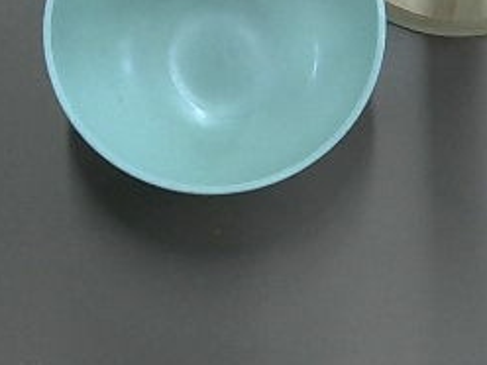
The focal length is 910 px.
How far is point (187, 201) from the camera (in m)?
0.405
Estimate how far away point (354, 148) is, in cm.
41.1
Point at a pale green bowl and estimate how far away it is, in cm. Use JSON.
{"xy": [218, 14], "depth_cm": 41.1}
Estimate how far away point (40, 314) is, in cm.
39.6
